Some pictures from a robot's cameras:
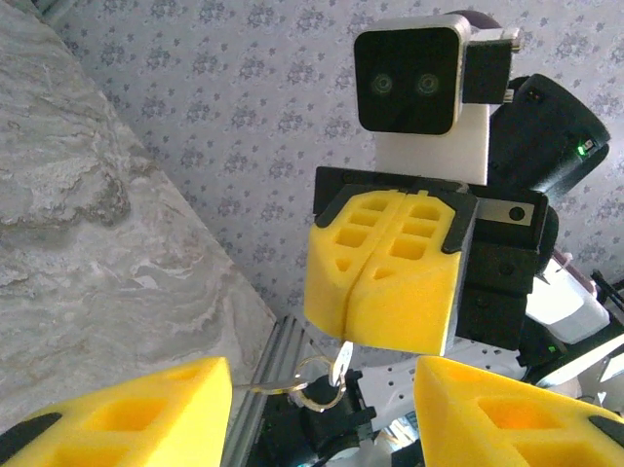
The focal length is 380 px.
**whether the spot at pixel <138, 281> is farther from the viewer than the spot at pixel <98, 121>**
no

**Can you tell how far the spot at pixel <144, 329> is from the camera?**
43.3 centimeters

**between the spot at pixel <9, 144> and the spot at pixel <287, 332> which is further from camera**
the spot at pixel <287, 332>

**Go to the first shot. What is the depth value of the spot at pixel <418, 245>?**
12.0 centimeters

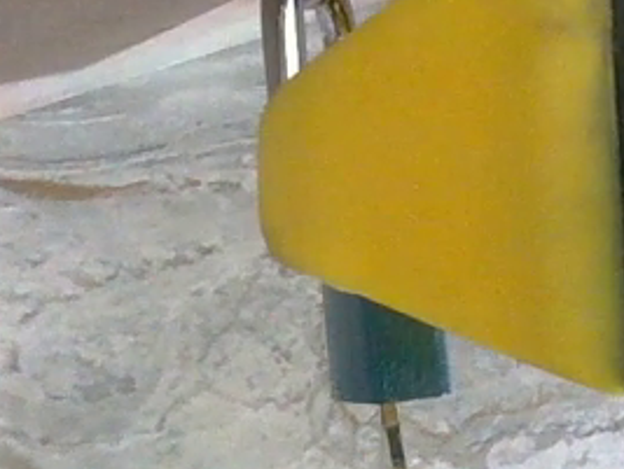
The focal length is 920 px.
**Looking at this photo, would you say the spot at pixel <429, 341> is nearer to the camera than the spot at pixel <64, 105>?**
yes

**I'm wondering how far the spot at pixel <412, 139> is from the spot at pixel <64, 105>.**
8.4 centimeters

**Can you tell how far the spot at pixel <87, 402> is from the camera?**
13.0 centimeters

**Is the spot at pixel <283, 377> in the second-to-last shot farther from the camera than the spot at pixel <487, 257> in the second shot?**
yes

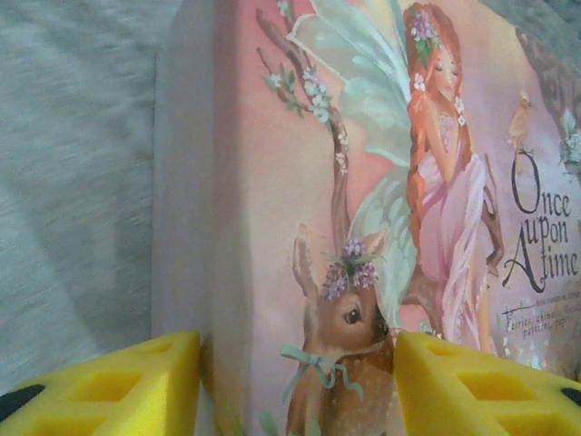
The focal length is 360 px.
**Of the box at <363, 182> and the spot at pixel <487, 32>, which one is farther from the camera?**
the spot at pixel <487, 32>

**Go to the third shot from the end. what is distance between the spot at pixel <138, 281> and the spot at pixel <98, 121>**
29.0 centimeters

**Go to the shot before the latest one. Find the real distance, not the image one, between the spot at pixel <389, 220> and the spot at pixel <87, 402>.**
7.4 centimeters

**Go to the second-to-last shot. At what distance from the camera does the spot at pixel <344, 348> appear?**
8.9 centimeters

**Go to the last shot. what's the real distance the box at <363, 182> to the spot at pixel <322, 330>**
3.7 centimeters

